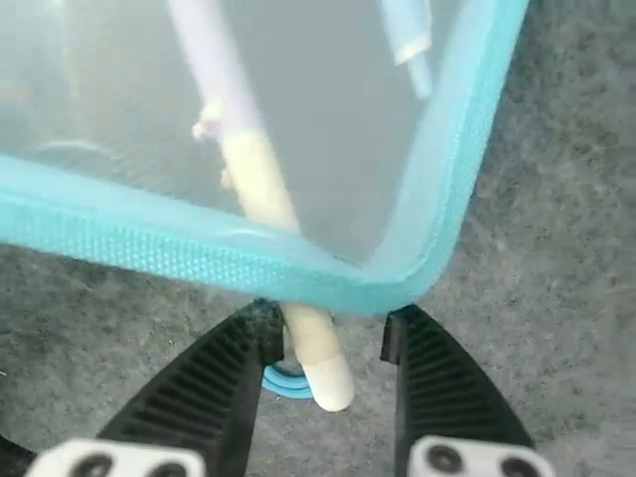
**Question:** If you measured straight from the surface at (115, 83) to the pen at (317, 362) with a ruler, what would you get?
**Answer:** 12.9 cm

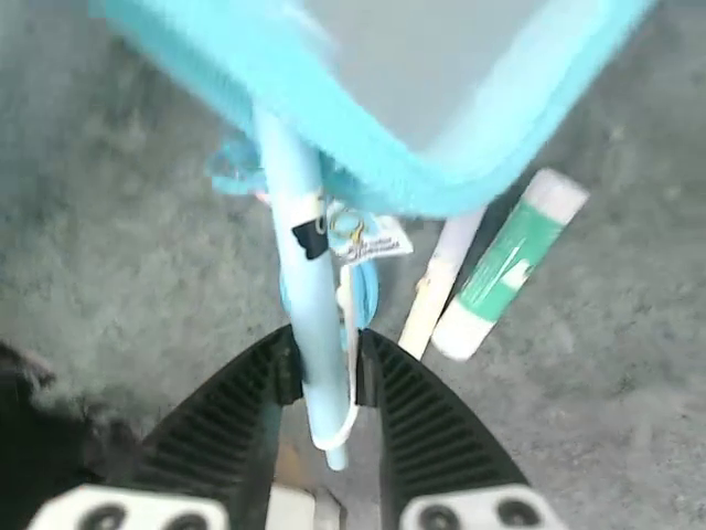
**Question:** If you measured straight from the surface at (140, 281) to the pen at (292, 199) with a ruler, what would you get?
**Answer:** 14.2 cm

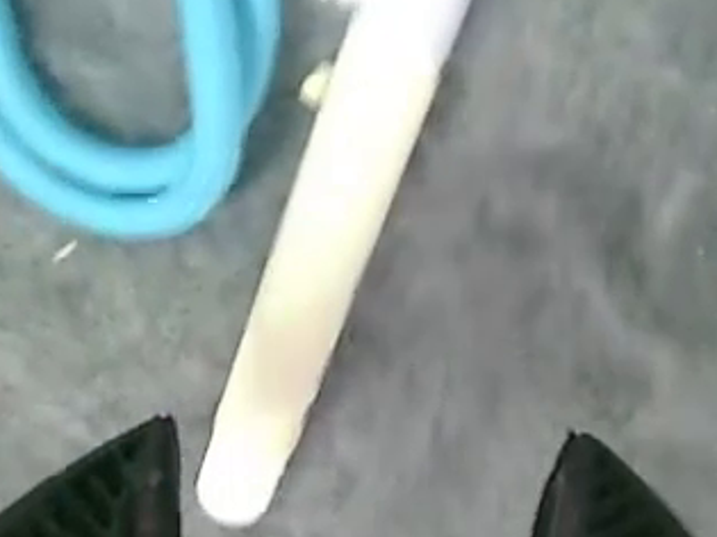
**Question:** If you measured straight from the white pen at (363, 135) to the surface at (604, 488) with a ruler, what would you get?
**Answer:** 5.0 cm

